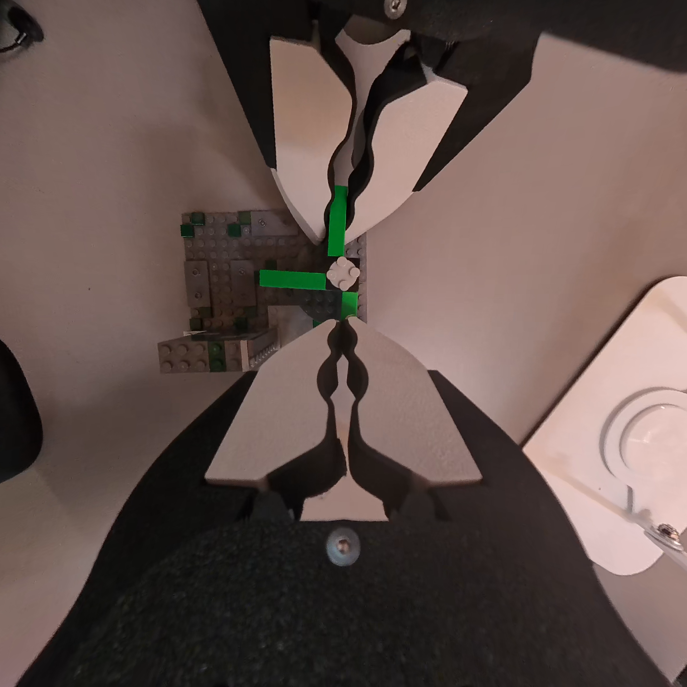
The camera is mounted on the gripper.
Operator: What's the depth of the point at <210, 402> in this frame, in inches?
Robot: 8.9 inches
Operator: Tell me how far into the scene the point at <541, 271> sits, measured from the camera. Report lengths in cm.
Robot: 21.8 centimetres
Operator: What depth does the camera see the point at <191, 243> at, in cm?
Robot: 20.3 centimetres
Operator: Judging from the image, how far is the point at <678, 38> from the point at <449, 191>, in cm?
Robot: 19.0 centimetres
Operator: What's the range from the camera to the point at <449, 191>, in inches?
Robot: 8.2 inches
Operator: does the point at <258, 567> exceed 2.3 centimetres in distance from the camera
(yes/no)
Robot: Yes
